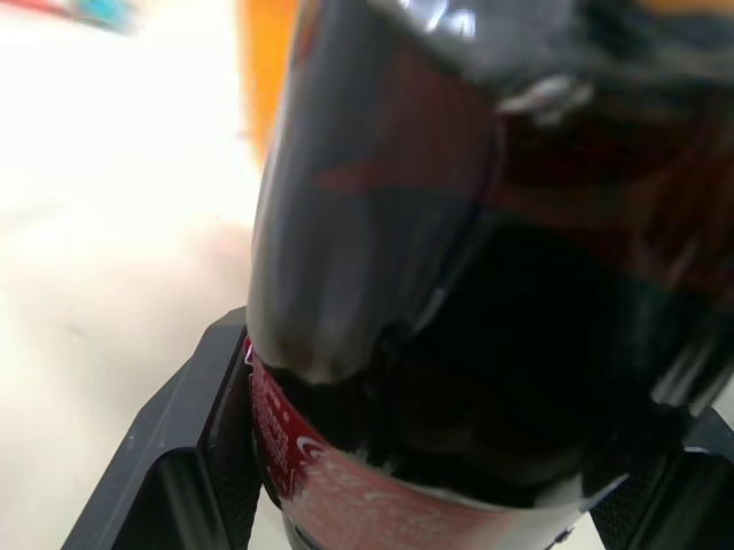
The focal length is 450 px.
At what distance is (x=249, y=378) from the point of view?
70mm

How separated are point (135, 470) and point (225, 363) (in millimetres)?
18

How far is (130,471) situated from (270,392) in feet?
0.064

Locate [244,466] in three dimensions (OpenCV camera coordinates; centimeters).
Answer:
(-1.8, 2.9, 6.8)

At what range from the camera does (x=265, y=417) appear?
63mm

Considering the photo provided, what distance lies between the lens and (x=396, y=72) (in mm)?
47

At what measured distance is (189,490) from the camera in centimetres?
6.0

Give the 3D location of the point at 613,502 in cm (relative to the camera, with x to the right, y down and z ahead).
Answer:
(3.8, 3.5, 6.9)

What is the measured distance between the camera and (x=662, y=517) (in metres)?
0.063

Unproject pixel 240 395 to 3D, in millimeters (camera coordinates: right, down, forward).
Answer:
(-19, 18, 68)

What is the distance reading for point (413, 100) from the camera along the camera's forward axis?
0.154 feet

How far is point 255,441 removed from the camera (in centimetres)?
6.9

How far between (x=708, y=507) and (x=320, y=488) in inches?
1.99

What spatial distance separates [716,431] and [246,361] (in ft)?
0.218

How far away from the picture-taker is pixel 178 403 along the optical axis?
0.207 feet

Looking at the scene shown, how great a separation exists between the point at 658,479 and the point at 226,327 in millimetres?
68

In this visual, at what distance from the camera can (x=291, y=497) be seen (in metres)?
0.064
